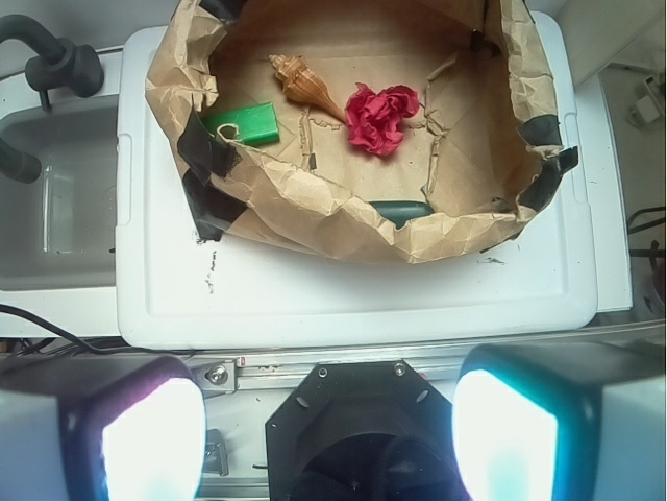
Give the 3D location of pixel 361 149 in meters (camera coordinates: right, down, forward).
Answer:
(0.039, -0.092, 0.299)

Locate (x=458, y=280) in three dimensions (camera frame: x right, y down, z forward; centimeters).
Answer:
(12.0, 2.1, 29.0)

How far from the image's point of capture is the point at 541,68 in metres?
0.19

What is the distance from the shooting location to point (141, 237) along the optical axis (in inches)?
11.85

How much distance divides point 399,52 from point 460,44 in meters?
0.05

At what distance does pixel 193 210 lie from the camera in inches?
10.40

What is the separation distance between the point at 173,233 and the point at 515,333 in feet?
1.01

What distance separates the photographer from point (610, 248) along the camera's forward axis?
0.948 ft

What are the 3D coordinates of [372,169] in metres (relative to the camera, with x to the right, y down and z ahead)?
(0.048, -0.074, 0.298)

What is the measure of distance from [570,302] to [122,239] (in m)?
0.40

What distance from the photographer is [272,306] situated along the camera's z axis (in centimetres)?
29.2

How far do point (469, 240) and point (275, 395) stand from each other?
0.21m

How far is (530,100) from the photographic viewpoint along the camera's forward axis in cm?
19.3

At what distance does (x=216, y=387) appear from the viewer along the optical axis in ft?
0.97

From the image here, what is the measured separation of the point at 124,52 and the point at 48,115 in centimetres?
11.5

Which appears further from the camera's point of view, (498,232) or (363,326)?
(363,326)

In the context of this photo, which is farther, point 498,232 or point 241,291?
point 241,291

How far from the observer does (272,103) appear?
0.30 m

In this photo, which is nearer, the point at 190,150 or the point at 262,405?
the point at 190,150

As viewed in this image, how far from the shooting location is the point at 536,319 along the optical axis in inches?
11.24

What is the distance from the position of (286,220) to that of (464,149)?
0.19 metres
